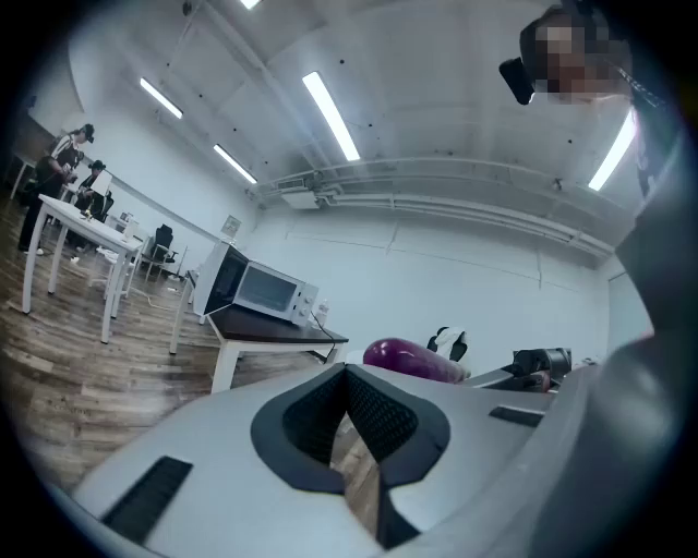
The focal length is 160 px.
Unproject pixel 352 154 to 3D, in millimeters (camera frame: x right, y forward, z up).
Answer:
(43, 1813, 1609)

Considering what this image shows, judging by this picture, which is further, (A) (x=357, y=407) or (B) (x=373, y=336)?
(B) (x=373, y=336)

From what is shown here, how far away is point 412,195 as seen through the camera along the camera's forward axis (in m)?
2.188

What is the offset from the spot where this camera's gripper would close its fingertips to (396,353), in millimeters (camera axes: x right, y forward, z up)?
(27, 5, -3)

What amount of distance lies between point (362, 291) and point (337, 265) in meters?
0.705

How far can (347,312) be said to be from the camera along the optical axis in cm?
256.0

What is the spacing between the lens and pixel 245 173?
108.09 inches

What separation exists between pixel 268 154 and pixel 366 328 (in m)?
4.020

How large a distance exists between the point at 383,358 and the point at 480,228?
3071 mm

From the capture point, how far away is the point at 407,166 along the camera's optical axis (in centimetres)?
233.0

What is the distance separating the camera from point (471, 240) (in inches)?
86.26

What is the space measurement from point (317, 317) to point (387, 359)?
976mm

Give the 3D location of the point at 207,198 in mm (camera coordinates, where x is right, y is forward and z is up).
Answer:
(-3492, 3068, 1985)

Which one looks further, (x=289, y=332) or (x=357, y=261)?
(x=357, y=261)

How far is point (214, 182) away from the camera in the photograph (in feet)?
10.084

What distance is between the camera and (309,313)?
900 millimetres

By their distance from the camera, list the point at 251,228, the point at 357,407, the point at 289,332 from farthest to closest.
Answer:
1. the point at 251,228
2. the point at 289,332
3. the point at 357,407

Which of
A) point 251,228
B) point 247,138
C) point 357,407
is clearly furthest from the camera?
point 251,228

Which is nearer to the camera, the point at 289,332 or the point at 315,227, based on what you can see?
the point at 289,332

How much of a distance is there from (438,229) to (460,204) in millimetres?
602

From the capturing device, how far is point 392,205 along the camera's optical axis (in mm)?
2395

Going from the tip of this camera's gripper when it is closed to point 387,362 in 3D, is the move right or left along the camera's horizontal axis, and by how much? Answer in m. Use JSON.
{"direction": "right", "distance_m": 0.020}

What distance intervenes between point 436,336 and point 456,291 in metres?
0.739

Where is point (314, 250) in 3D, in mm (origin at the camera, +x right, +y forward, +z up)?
(-709, 3275, 593)

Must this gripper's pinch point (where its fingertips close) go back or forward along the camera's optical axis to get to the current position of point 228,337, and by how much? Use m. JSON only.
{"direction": "forward", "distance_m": 0.312}

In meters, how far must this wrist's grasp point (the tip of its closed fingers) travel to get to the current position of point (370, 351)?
0.019

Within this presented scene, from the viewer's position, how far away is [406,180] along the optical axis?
2562mm
